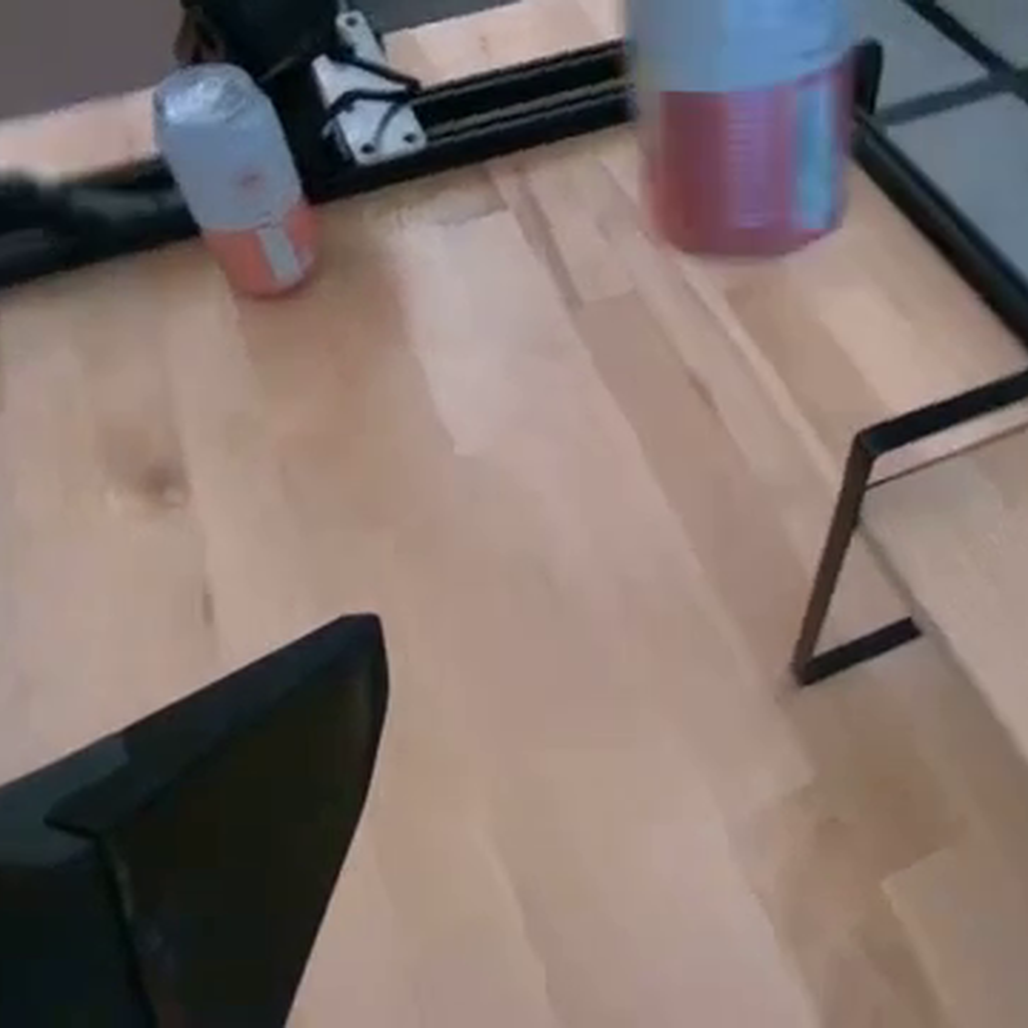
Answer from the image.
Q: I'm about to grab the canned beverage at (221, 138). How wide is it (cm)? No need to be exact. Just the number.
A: 7
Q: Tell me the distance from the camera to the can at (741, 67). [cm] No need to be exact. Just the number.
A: 25
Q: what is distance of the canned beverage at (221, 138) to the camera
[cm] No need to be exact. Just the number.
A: 50
